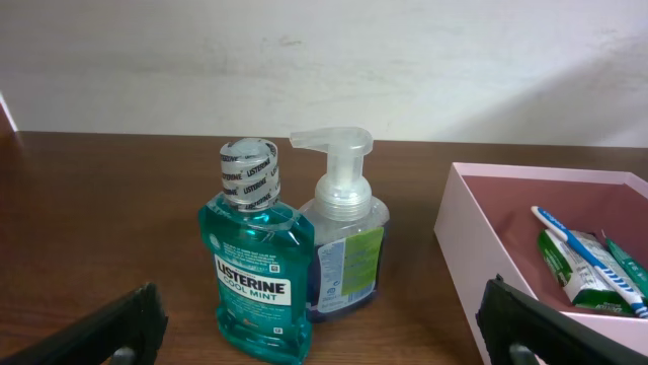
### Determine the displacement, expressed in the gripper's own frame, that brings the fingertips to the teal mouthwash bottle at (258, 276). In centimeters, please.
left by 4.0 centimeters, then down by 6.7 centimeters, then forward by 8.4 centimeters

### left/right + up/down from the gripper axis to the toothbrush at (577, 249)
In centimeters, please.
right by 25.3 centimeters, then down by 13.1 centimeters

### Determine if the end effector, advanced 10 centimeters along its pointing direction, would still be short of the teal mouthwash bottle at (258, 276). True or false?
false

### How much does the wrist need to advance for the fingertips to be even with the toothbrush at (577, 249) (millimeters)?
approx. 193 millimeters

